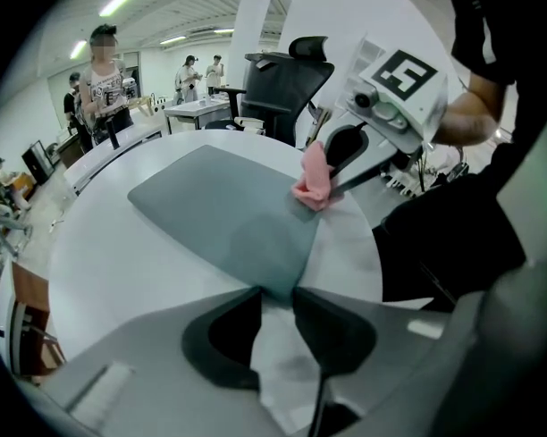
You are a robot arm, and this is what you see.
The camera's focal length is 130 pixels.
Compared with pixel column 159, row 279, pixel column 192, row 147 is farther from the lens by thirteen centimetres.
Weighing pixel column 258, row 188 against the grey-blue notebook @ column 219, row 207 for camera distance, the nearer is the grey-blue notebook @ column 219, row 207.
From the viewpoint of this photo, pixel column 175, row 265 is ten centimetres away.
